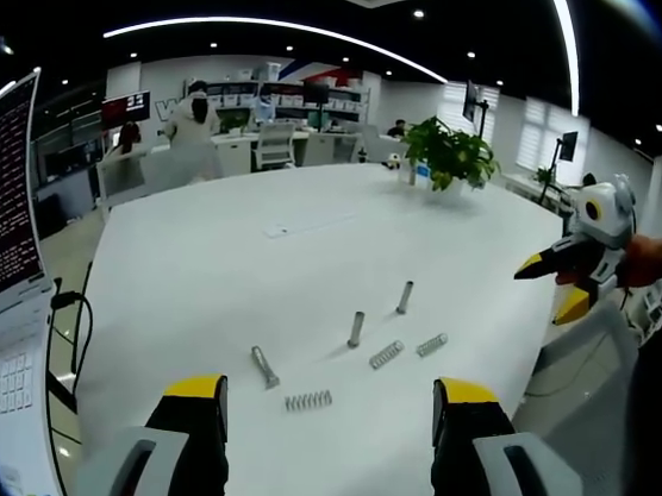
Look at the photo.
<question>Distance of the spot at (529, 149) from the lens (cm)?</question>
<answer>about 378 centimeters</answer>
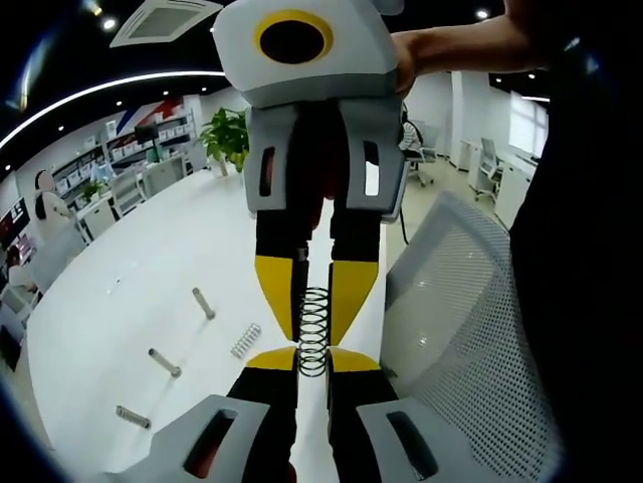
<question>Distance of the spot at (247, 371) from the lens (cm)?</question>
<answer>about 7 centimeters</answer>
